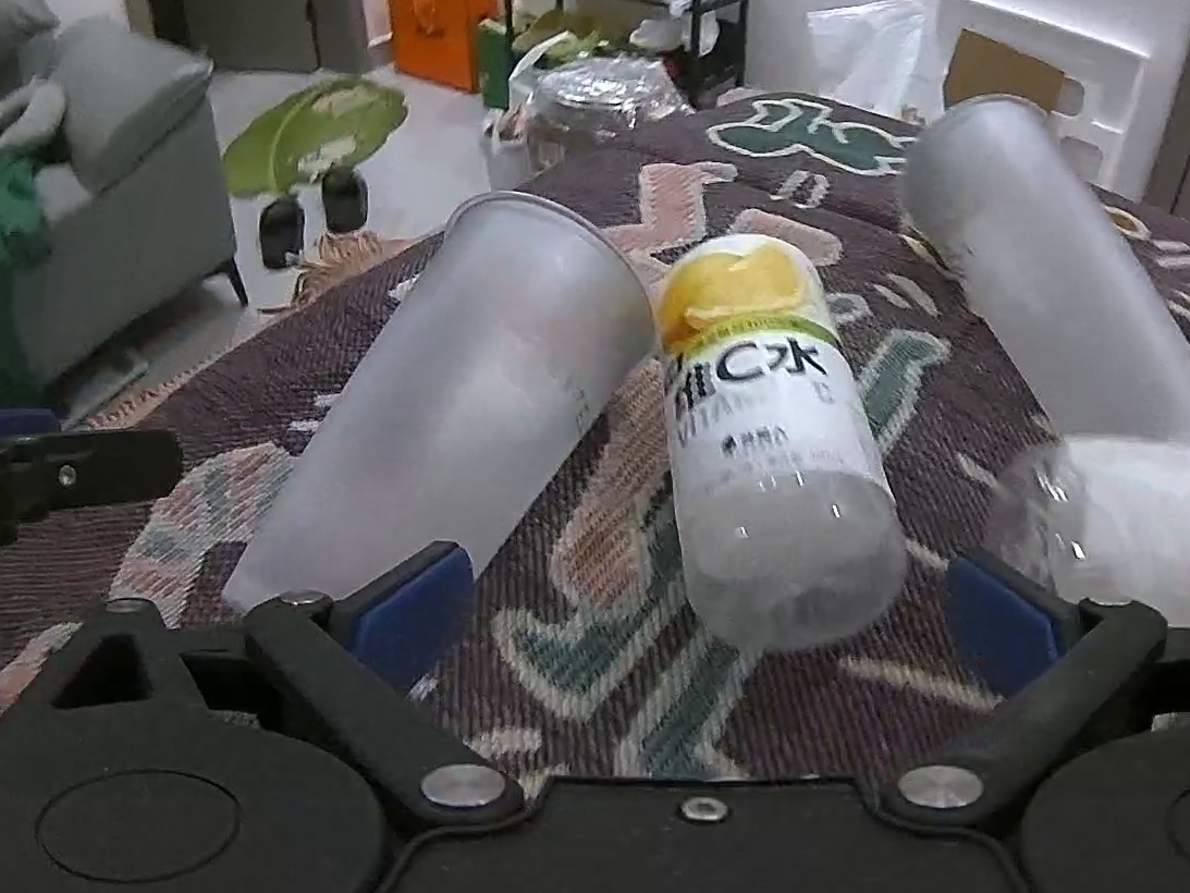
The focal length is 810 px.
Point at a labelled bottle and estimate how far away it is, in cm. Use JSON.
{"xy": [769, 445], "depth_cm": 21.6}
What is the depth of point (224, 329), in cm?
143.9
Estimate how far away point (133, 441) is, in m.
0.173
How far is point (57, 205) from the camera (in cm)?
110.1
